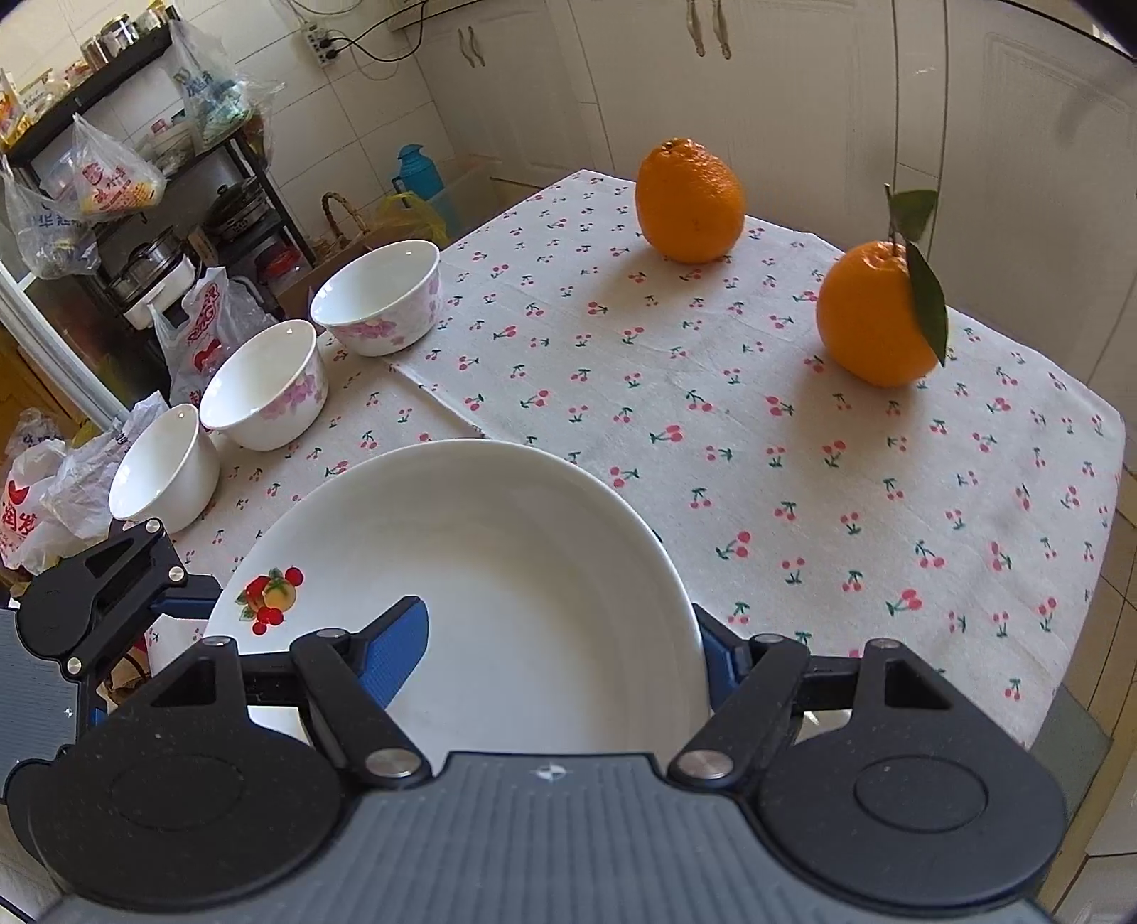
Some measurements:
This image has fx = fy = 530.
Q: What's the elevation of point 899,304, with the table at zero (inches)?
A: 2.5 in
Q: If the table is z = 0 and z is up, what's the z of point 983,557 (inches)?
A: 0.0 in
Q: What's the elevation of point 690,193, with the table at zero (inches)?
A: 2.5 in
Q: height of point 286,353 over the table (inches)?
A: 1.4 in
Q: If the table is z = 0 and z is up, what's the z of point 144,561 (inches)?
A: 4.4 in
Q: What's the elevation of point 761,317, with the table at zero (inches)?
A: 0.0 in
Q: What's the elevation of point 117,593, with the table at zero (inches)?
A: 4.6 in
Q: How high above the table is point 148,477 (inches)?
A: 1.2 in
